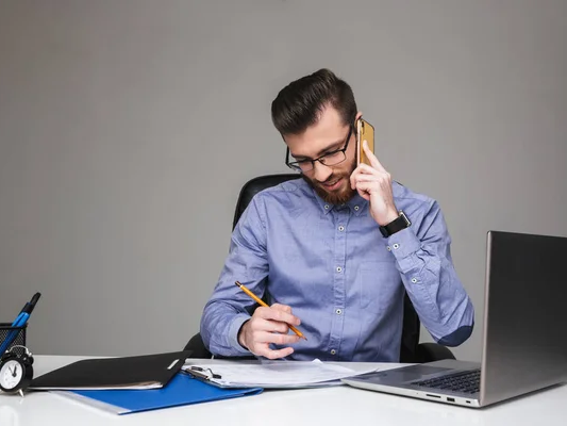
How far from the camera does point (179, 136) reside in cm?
291

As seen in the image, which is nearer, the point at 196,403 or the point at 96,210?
the point at 196,403

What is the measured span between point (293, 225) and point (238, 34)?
4.63ft

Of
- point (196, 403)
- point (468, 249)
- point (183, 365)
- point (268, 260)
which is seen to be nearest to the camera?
point (196, 403)

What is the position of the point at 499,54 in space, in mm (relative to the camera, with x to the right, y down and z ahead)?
(966, -706, 2838)

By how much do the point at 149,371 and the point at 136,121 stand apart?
1.91 meters

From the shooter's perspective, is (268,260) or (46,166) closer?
(268,260)

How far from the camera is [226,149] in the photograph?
114 inches

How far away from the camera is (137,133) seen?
2.92 metres

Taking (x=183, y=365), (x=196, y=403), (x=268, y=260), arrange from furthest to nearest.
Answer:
(x=268, y=260)
(x=183, y=365)
(x=196, y=403)

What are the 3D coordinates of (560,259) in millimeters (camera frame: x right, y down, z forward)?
(505, 85, 1160)

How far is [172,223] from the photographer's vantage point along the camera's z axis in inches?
114

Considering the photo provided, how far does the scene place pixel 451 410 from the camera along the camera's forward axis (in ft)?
3.29

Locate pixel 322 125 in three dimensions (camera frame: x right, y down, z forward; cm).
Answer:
(11, -23, 169)

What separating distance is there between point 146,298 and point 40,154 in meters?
0.83

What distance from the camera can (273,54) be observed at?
2.89m

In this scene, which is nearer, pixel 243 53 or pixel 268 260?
pixel 268 260

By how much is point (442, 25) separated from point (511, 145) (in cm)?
62

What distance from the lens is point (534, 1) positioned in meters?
2.84

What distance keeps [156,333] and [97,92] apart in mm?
1148

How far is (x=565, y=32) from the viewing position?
9.33 feet

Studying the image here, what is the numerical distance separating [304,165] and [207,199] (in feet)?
3.99

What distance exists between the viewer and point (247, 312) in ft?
5.83
